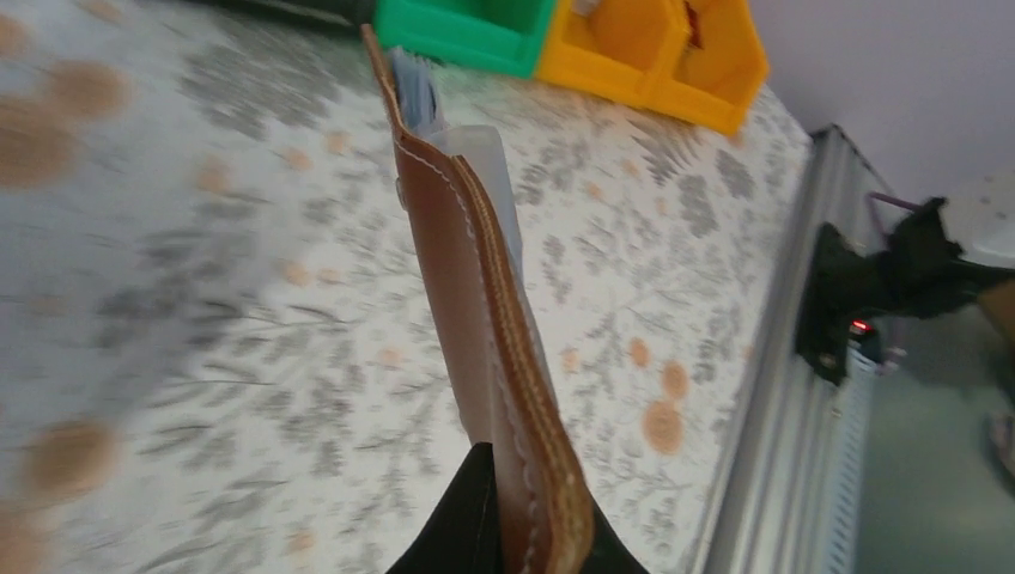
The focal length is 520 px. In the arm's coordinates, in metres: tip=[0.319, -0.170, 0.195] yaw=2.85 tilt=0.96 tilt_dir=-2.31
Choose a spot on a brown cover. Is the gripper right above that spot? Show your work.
Brown cover: pixel (523, 443)
Where the gripper would land: (314, 490)
Gap right in the picture ~ -0.012 m, after correcting for the viewing angle (in raw pixels, the point is right of the landing spot)
Gap up in the picture ~ 0.004 m
Picture right, in the arm's axes = (cos(yaw), sin(yaw)) = (cos(2.85), sin(2.85)) = (-0.958, 0.287)
Picture up, in the arm's axes = (-sin(yaw), cos(yaw)) = (-0.287, -0.958)
Move = gap right * picture right + gap up * picture up = -0.012 * (-0.958, 0.287) + 0.004 * (-0.287, -0.958) = (0.010, -0.007) m
Goal = tip + move = (0.319, -0.170) + (0.010, -0.007) = (0.329, -0.177) m
Length of the move = sqrt(0.010**2 + (-0.007)**2) = 0.012 m
Lined up (within 0.02 m)? 0.012 < 0.02, so yes
